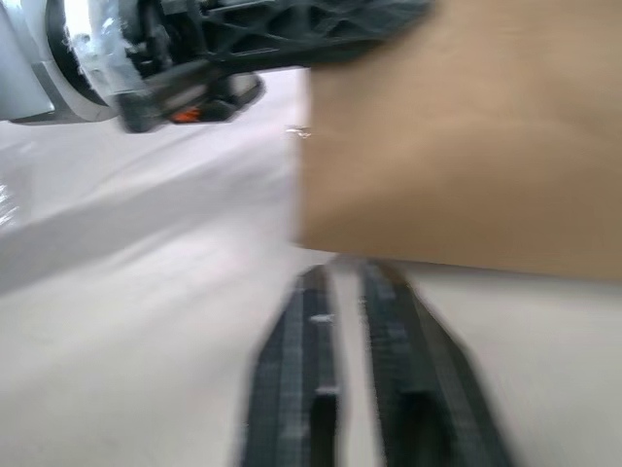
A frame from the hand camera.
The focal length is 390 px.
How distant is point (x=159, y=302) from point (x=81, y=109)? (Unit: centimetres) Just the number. 8.9
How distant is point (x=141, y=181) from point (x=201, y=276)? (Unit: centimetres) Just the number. 11.3
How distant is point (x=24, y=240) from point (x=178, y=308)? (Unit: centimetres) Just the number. 13.7
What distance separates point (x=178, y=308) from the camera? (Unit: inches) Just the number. 6.6
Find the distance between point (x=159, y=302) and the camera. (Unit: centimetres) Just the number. 17.4
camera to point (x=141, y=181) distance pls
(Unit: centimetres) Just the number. 25.6
